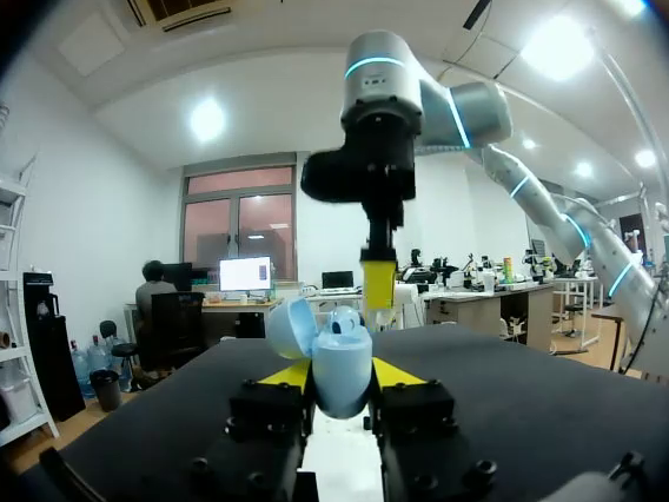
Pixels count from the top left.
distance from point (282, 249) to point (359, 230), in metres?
0.938
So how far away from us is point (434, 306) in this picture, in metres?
1.711
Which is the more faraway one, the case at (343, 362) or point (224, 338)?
point (224, 338)
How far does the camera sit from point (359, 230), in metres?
2.832
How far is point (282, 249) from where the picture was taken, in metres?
2.901
